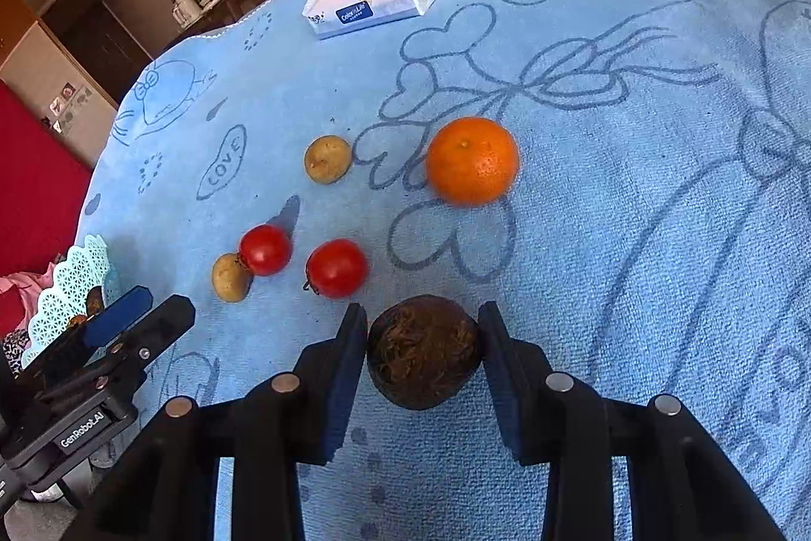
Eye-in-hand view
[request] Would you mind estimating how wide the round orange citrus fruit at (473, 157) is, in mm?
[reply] around 39 millimetres
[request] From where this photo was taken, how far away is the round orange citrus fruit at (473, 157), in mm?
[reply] around 143 millimetres
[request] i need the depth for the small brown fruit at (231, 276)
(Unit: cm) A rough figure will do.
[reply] around 18 centimetres
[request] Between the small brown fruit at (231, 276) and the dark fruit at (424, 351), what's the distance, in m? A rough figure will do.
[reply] around 0.14 metres
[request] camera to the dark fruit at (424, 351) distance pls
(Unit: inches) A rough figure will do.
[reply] around 4 inches
